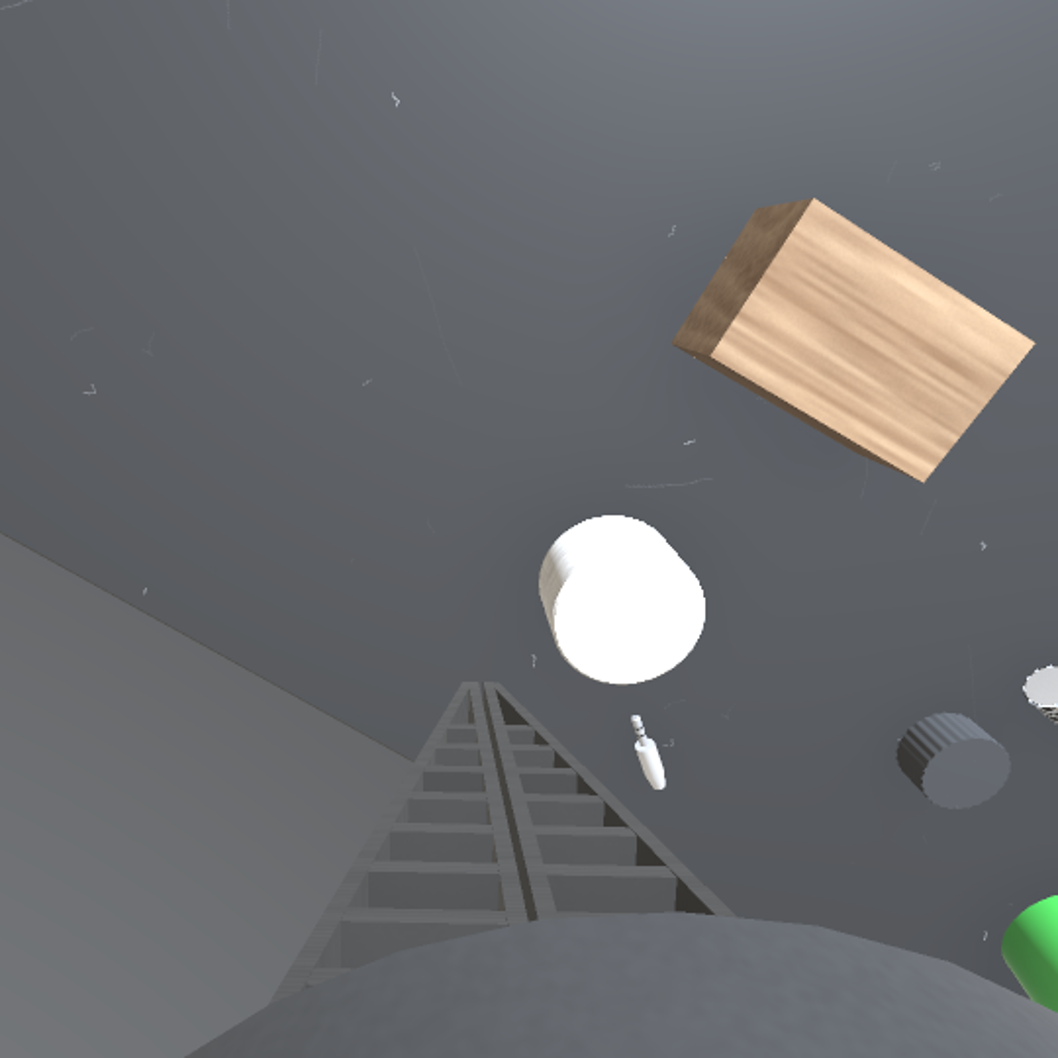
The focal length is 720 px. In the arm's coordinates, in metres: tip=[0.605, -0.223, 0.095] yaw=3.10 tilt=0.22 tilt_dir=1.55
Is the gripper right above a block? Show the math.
Block: pixel (851, 337)
Going straight down, the gripper lands at: (461, 524)
Error right in the image ≈ 0.106 m
Error up in the image ≈ 0.070 m
Image right, in the arm's axes = (cos(yaw), sin(yaw)) = (cos(3.10), sin(3.10)) = (-0.999, 0.042)
Image up, in the arm's axes = (-sin(yaw), cos(yaw)) = (-0.042, -0.999)
Move = error right × image right + error up × image up = 0.106 × (-0.999, 0.042) + 0.070 × (-0.042, -0.999) = (-0.109, -0.065) m
Target = tip + move = (0.605, -0.223) + (-0.109, -0.065) = (0.496, -0.288) m
Length of the move = √((-0.109)² + (-0.065)²) = 0.127 m
Lined up (within 0.02 m)? 0.127 ≥ 0.02, so no
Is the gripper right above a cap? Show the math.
Cap: pixel (953, 761)
Going straight down, the gripper lands at: (461, 524)
Error right in the image ≈ 0.191 m
Error up in the image ≈ -0.086 m
Image right, in the arm's axes = (cos(yaw), sin(yaw)) = (cos(3.10), sin(3.10)) = (-0.999, 0.042)
Image up, in the arm's axes = (-sin(yaw), cos(yaw)) = (-0.042, -0.999)
Move = error right × image right + error up × image up = 0.191 × (-0.999, 0.042) + (-0.086) × (-0.042, -0.999) = (-0.187, 0.094) m
Target = tip + move = (0.605, -0.223) + (-0.187, 0.094) = (0.418, -0.129) m
Length of the move = √((-0.187)² + 0.094²) = 0.209 m
Lined up (within 0.02 m)? 0.209 ≥ 0.02, so no
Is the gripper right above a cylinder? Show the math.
Cylinder: pixel (620, 600)
Going straight down, the gripper lands at: (461, 524)
Error right in the image ≈ 0.052 m
Error up in the image ≈ -0.014 m
Image right, in the arm's axes = (cos(yaw), sin(yaw)) = (cos(3.10), sin(3.10)) = (-0.999, 0.042)
Image up, in the arm's axes = (-sin(yaw), cos(yaw)) = (-0.042, -0.999)
Move = error right × image right + error up × image up = 0.052 × (-0.999, 0.042) + (-0.014) × (-0.042, -0.999) = (-0.051, 0.016) m
Target = tip + move = (0.605, -0.223) + (-0.051, 0.016) = (0.554, -0.207) m
Length of the move = √((-0.051)² + 0.016²) = 0.053 m
Lined up (within 0.02 m)? 0.053 ≥ 0.02, so no
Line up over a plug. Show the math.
Plug: pixel (649, 755)
Going straight down, the gripper lands at: (461, 524)
Error right in the image ≈ 0.078 m
Error up in the image ≈ -0.093 m
Image right, in the arm's axes = (cos(yaw), sin(yaw)) = (cos(3.10), sin(3.10)) = (-0.999, 0.042)
Image up, in the arm's axes = (-sin(yaw), cos(yaw)) = (-0.042, -0.999)
Move = error right × image right + error up × image up = 0.078 × (-0.999, 0.042) + (-0.093) × (-0.042, -0.999) = (-0.074, 0.096) m
Target = tip + move = (0.605, -0.223) + (-0.074, 0.096) = (0.531, -0.127) m
Length of the move = √((-0.074)² + 0.096²) = 0.121 m
Already lined up (within 0.02 m)? 0.121 ≥ 0.02, so no
